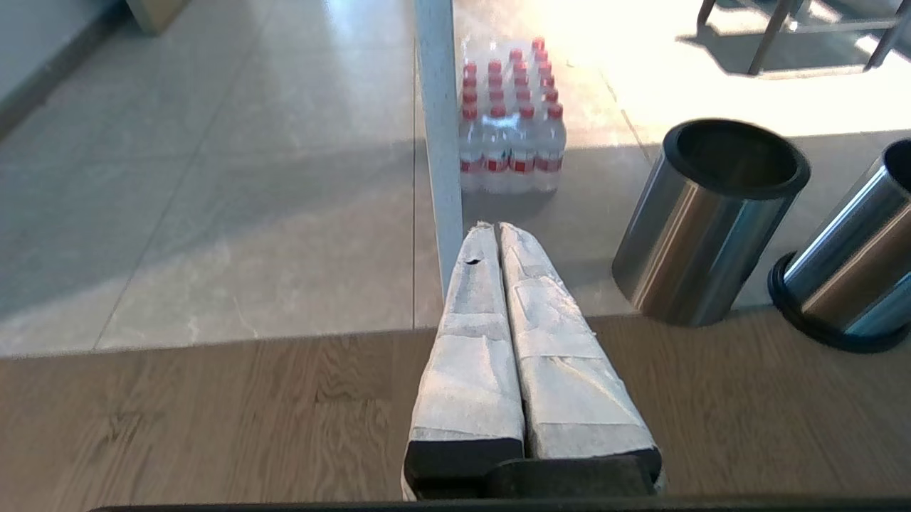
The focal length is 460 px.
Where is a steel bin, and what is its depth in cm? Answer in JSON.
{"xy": [702, 220], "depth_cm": 70.8}
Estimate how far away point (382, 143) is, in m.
1.31
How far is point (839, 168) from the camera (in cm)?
116.9
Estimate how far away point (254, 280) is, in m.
0.99
